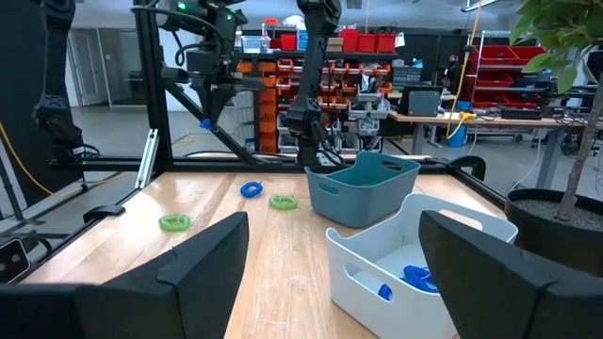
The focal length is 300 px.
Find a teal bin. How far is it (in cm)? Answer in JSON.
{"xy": [359, 193], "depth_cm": 46.4}
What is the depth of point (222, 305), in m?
0.082
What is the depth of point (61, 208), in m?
2.420
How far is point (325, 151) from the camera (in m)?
0.761
